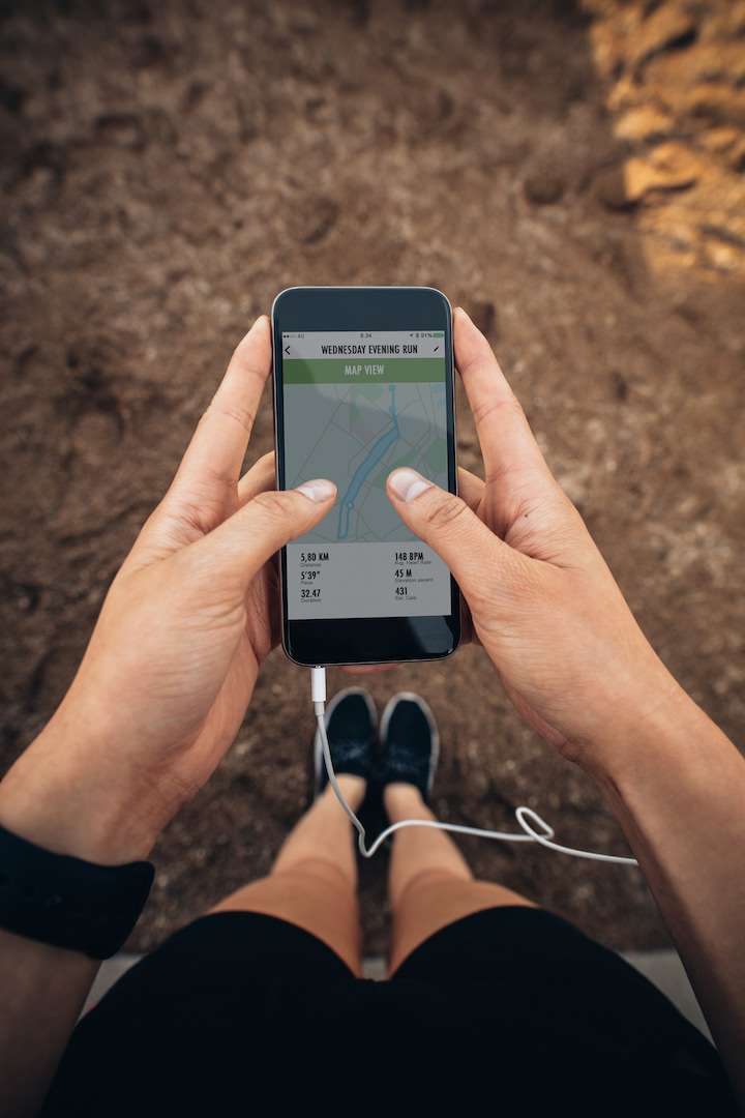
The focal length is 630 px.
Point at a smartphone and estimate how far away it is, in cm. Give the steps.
Pixel: (355, 442)
Edge pixels: (359, 288), (368, 663)
Span in the image = sqrt((368 - 359)^2 + (663 - 288)^2) = 375 px
Physical span: about 13.6 cm
Depth = focal length * physical span / span in the image = 630 * 13.6 / 375 = 22.8 cm
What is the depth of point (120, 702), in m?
0.18
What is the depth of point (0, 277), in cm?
33.6
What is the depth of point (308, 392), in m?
0.23
